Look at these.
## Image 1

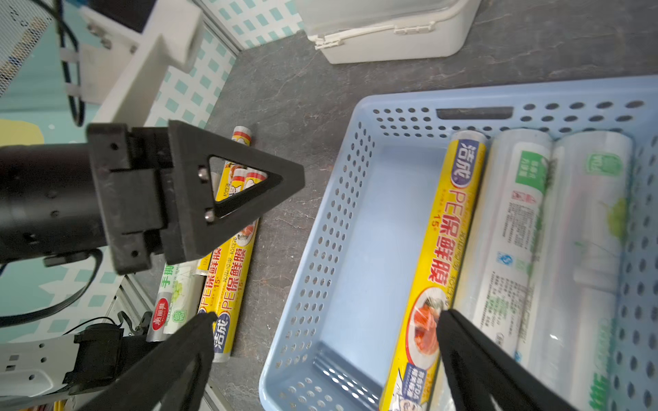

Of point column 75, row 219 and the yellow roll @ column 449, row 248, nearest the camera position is point column 75, row 219.
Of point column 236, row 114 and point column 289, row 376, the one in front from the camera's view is point column 289, row 376.
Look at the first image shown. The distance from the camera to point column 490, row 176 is 226 mm.
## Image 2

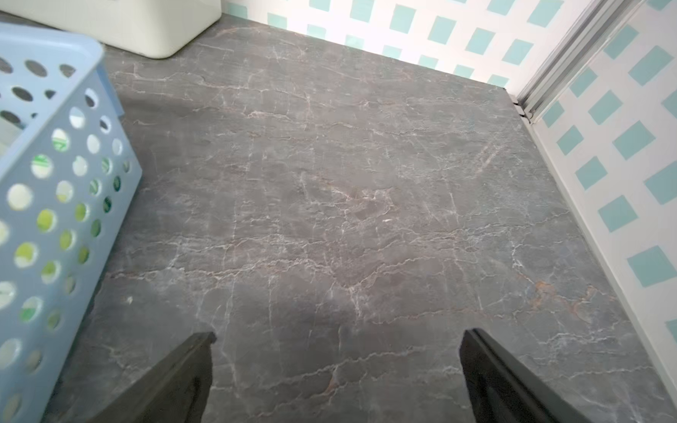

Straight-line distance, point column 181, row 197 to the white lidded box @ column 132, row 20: 187 mm.
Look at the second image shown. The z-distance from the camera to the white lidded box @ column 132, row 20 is 236 mm.
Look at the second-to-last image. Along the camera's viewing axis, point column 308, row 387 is 255 mm out.
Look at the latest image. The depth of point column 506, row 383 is 74 mm.
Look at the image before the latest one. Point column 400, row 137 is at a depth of 321 mm.
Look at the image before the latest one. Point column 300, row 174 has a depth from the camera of 155 mm.
